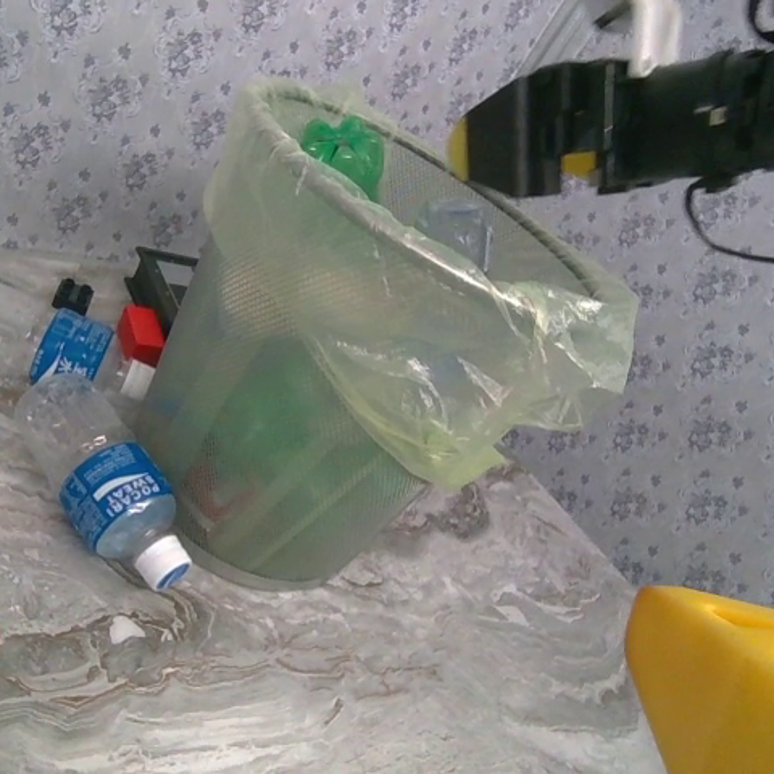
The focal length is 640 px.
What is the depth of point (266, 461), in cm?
39.0
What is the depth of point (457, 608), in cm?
54.8
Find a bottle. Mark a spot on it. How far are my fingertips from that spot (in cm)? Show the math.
Where the fingertips would meet: at (307, 626), depth ≈ 9.3 cm
Bottle: at (116, 499), depth ≈ 39.3 cm
Ahead = object depth - fingertip depth = 39.3 - 9.3 = 30.0 cm
Right of the fingertips ≈ -11.4 cm
Down from the fingertips ≈ 3.4 cm
Straight-line distance = √(ahead² + right² + down²) = √(30.0² + (-11.4)² + 3.4²) = 32.3 cm
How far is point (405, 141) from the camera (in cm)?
49.6
